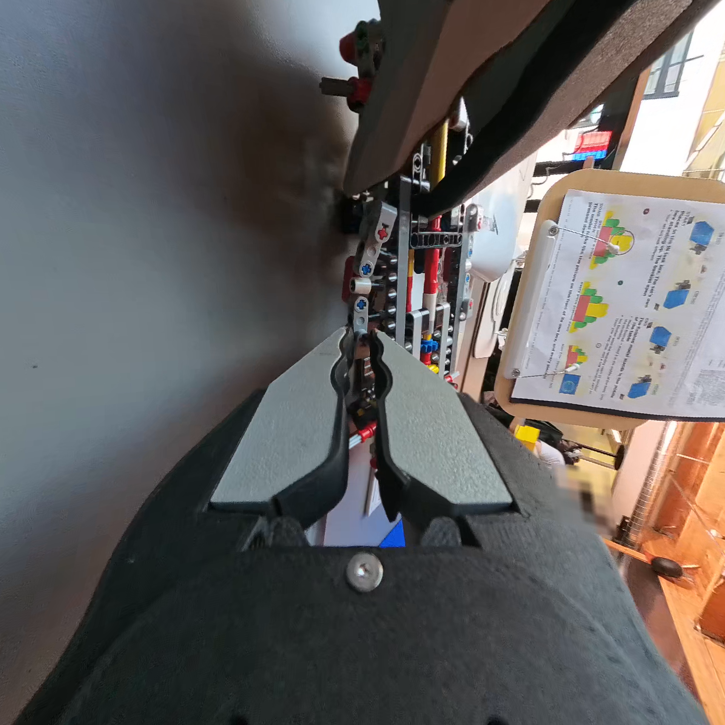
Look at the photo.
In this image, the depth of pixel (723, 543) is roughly 407.5 centimeters.
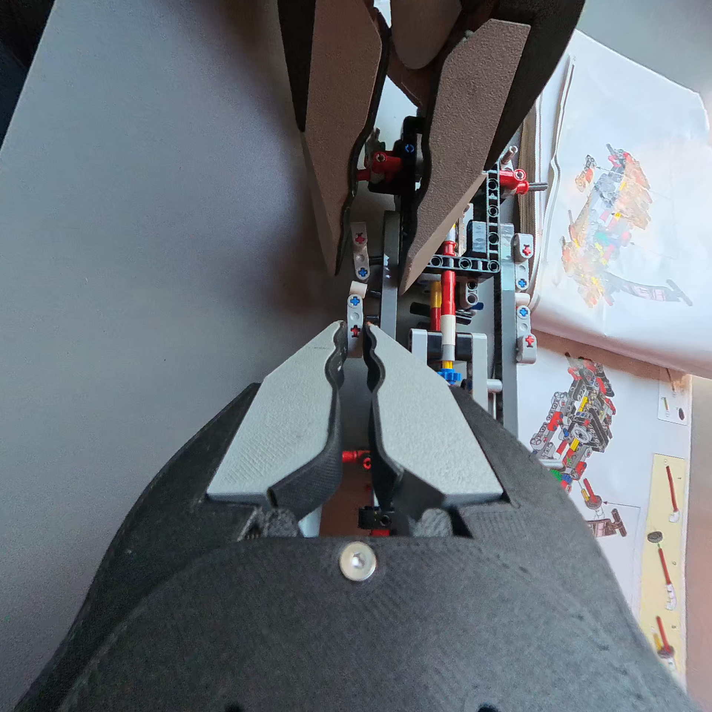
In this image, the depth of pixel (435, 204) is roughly 12.7 centimeters.
